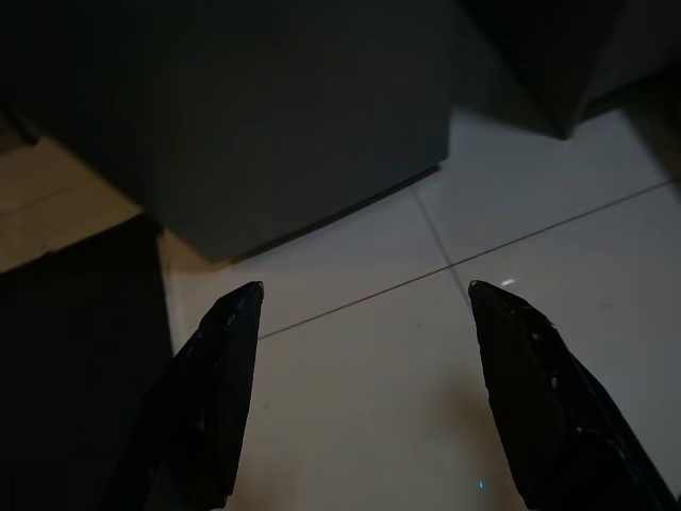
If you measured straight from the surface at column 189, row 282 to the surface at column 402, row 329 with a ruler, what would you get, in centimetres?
around 46.9 cm
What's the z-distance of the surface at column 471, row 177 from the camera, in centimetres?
around 93.1 cm
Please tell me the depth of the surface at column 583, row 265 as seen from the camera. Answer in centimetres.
around 81.7 cm
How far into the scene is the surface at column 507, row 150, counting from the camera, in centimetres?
around 94.1 cm
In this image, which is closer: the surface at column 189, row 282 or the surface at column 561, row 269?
the surface at column 561, row 269
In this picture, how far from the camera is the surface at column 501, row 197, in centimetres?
around 89.7 cm
